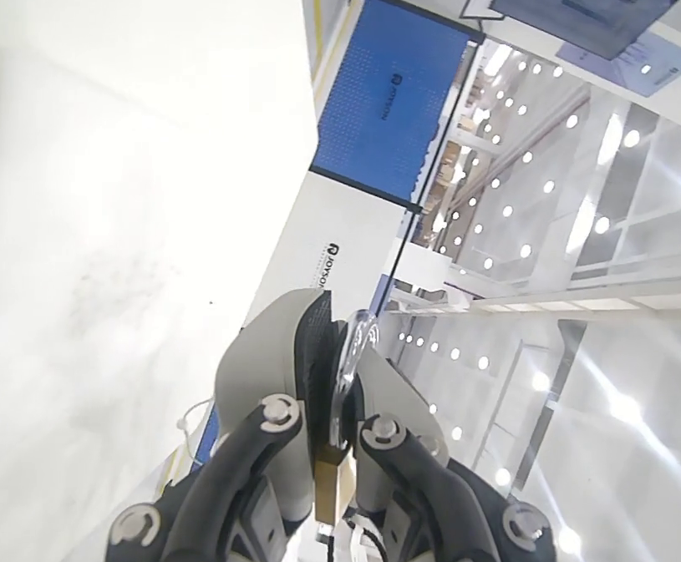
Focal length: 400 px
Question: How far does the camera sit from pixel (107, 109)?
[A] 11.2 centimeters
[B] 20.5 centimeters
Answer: [B] 20.5 centimeters

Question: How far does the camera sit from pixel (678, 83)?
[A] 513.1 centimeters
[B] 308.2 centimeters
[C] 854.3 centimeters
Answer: [B] 308.2 centimeters

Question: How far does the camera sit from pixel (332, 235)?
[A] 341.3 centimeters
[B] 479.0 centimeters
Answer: [A] 341.3 centimeters

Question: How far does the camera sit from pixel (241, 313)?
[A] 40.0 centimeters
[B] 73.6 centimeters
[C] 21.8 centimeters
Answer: [B] 73.6 centimeters

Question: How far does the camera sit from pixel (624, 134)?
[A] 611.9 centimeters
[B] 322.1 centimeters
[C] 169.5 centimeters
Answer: [A] 611.9 centimeters

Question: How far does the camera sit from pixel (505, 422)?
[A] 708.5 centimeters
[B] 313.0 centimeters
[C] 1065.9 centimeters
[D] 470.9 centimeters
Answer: [A] 708.5 centimeters

